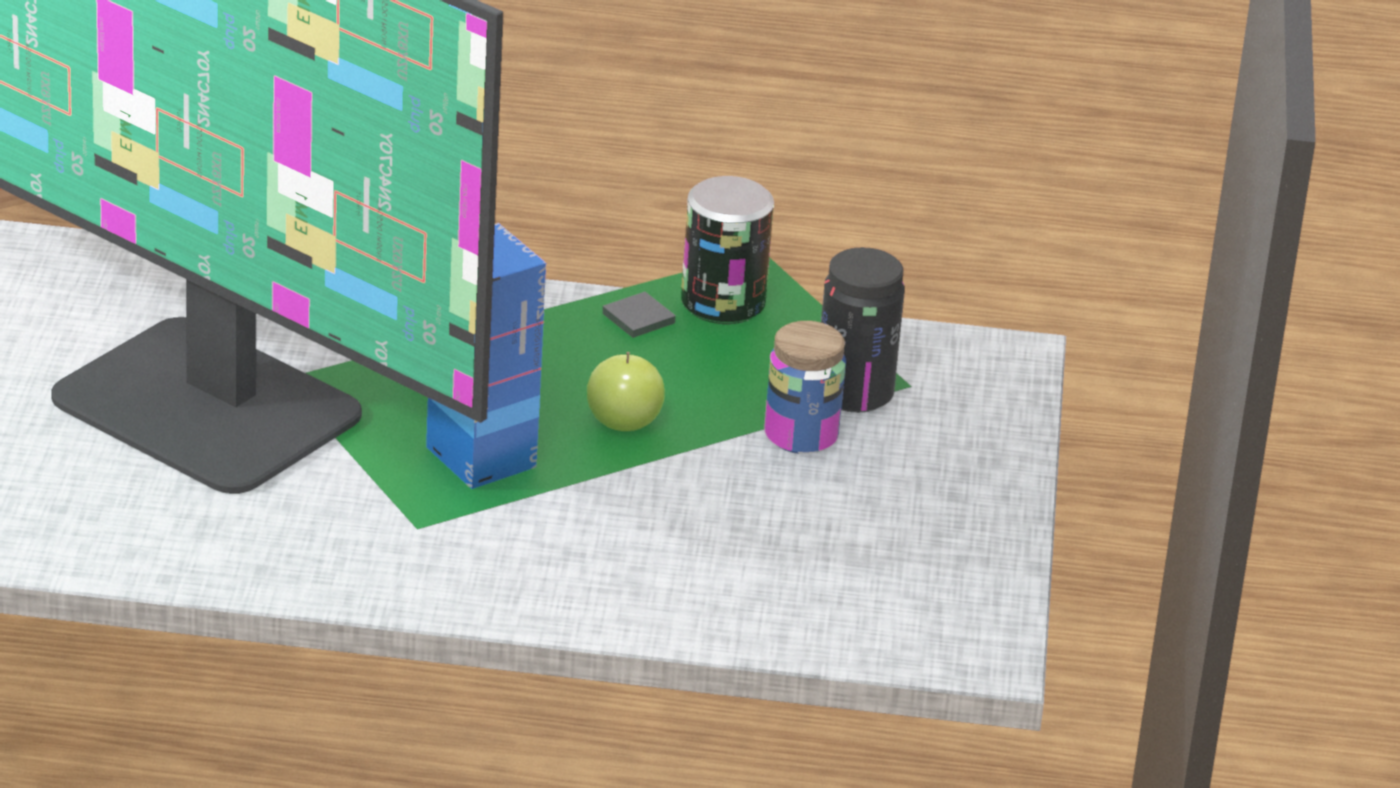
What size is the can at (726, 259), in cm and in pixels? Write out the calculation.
Actual size: about 12.8 cm
Opposite edges: (722, 323), (732, 176)
Size in pixels = sqrt((732 - 722)^2 + (323 - 176)^2) = 147 px
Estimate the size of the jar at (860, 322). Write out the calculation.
Actual size: about 14.0 cm
Opposite edges: (852, 412), (868, 247)
Size in pixels = sqrt((868 - 852)^2 + (412 - 247)^2) = 166 px
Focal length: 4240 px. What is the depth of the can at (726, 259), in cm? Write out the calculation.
Depth = focal length * actual size / size in pixels = 4240 * 12.8 / 147 = 369.2 cm
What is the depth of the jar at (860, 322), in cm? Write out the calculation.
Depth = focal length * actual size / size in pixels = 4240 * 14.0 / 166 = 357.6 cm
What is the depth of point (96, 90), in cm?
341.9
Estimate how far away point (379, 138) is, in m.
3.236
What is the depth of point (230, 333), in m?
3.460
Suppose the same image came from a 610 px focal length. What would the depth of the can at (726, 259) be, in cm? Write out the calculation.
Depth = focal length * actual size / size in pixels = 610 * 12.8 / 147 = 53.1 cm
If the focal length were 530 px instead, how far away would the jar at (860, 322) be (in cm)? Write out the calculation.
Depth = focal length * actual size / size in pixels = 530 * 14.0 / 166 = 44.7 cm
